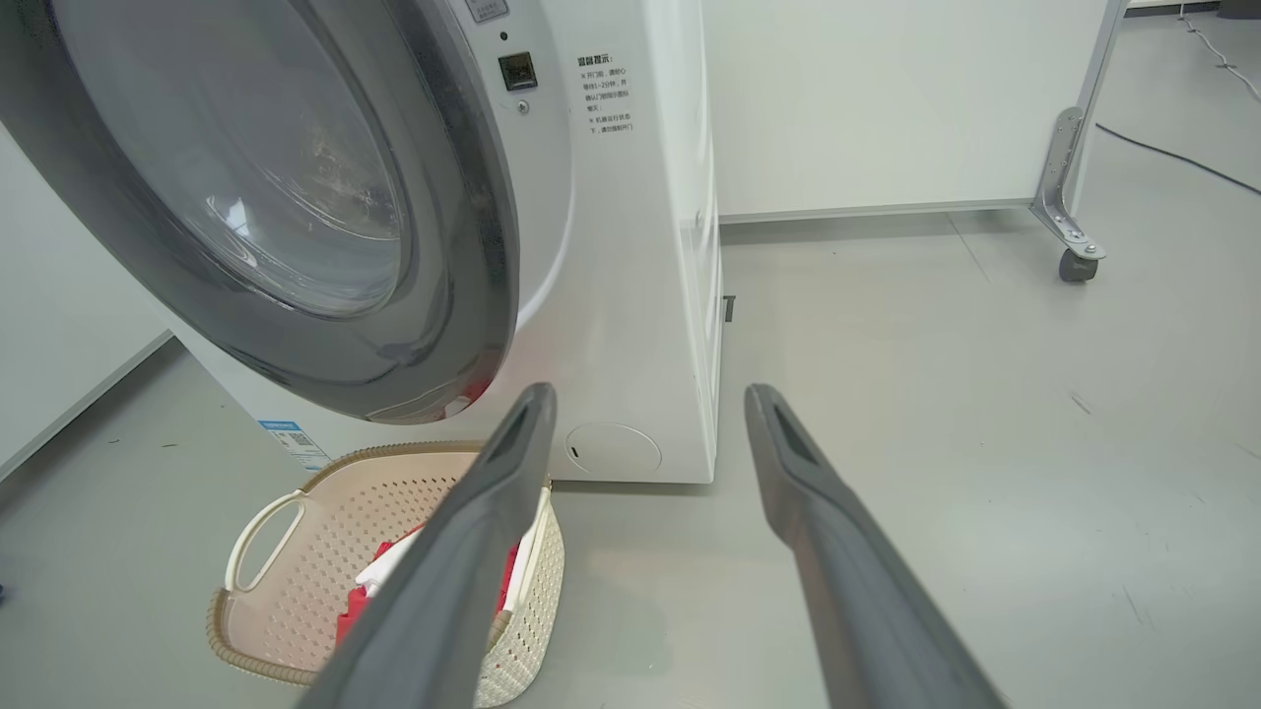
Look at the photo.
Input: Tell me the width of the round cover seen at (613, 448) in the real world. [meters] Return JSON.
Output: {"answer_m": 0.11}
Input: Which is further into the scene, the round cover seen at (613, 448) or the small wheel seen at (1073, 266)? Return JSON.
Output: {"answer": "small wheel"}
